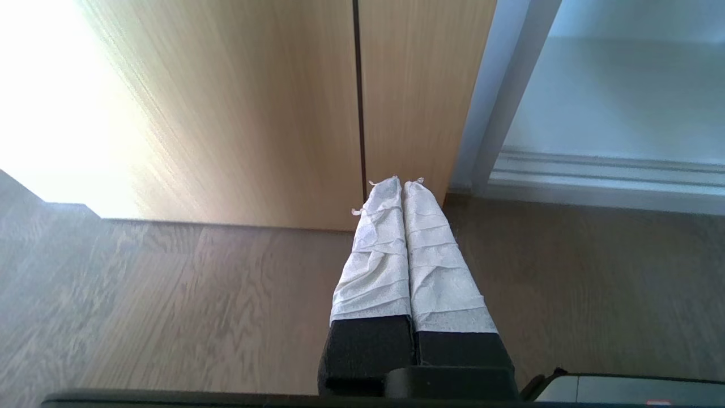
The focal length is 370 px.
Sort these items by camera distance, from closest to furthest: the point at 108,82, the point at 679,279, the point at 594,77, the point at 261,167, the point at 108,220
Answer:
the point at 108,82 → the point at 261,167 → the point at 679,279 → the point at 108,220 → the point at 594,77

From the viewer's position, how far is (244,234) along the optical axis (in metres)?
0.86

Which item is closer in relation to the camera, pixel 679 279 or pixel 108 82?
pixel 108 82

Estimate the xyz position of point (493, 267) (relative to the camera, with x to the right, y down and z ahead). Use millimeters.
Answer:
(280, 123, 804)

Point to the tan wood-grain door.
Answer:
[255,113]

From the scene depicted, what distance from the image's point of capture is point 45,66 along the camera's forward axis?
513 millimetres

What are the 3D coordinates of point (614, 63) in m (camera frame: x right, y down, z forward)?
(0.717, -0.424, 1.048)

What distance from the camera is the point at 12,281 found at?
2.655ft

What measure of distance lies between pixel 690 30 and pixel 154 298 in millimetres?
1585

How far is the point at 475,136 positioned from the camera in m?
0.71

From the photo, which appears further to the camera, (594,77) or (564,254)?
(594,77)

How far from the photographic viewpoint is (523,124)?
0.93m

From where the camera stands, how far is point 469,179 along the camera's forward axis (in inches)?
32.64

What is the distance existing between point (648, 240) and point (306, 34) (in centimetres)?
85.9

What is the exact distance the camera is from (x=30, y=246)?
85.6cm

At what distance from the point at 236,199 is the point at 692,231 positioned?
1.02 meters

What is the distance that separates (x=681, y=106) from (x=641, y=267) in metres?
0.48

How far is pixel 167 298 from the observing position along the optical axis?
2.550 ft
